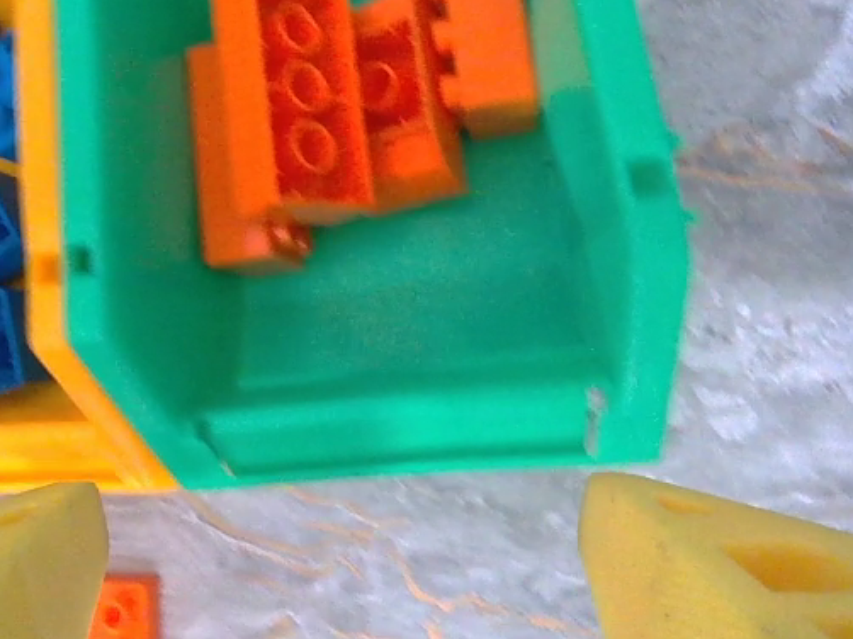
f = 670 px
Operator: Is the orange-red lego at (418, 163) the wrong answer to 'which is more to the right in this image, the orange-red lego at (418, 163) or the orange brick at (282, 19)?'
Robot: No.
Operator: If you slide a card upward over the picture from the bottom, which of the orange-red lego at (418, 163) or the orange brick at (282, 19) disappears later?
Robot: The orange brick.
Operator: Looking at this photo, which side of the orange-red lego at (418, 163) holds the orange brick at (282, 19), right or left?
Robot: Left.
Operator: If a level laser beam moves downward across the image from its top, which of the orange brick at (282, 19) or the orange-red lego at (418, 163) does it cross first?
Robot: The orange brick.
